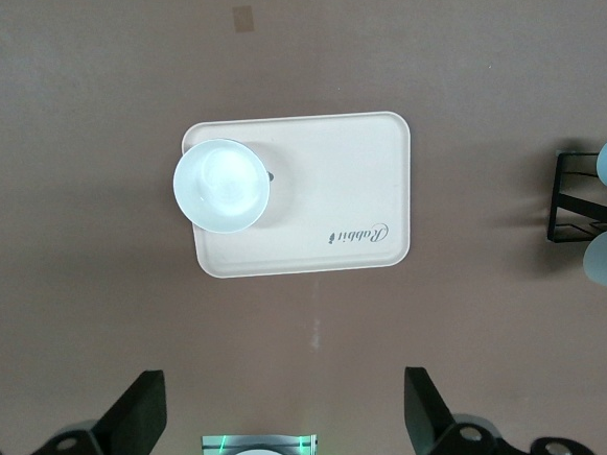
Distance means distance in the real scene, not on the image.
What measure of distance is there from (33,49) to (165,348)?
0.448m

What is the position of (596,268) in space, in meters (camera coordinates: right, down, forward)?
(0.377, 0.053, 0.510)

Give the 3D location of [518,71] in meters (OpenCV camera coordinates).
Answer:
(0.289, -0.209, 0.530)

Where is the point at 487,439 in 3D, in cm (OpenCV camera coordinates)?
(4.7, 5.4, 10.1)

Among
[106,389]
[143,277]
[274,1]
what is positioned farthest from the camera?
[106,389]

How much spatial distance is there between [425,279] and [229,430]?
1.345ft

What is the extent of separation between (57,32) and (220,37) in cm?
20.3

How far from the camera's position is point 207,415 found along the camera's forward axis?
669 mm

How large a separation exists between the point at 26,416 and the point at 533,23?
3.127 feet

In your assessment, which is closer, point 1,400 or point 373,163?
point 373,163

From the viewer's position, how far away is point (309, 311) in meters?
0.621

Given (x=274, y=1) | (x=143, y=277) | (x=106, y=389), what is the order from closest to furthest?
(x=274, y=1) < (x=143, y=277) < (x=106, y=389)

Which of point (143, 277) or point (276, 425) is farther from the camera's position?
point (276, 425)

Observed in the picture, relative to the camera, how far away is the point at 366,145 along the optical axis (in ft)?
1.812

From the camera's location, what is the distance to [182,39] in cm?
51.3

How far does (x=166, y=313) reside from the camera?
2.024 ft

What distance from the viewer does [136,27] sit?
0.508 m

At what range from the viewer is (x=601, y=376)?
0.664 metres

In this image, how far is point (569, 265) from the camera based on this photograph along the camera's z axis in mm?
609

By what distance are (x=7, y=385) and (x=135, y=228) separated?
343mm

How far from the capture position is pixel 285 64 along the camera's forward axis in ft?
1.717

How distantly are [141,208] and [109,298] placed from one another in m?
0.152

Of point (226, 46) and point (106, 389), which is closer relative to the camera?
point (226, 46)
